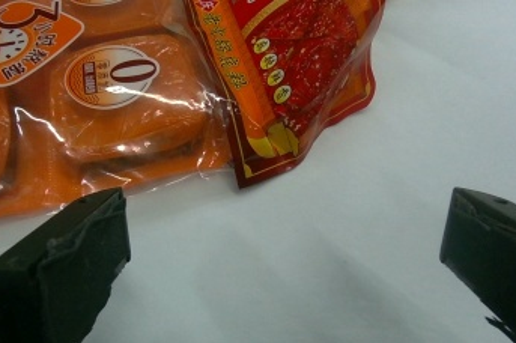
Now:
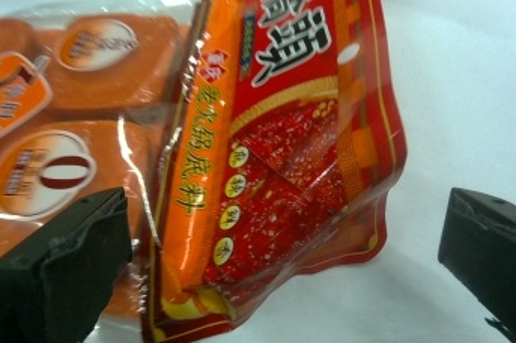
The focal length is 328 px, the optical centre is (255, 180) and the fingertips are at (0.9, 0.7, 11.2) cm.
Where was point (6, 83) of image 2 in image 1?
[29, 22]
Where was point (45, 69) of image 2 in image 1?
[62, 8]
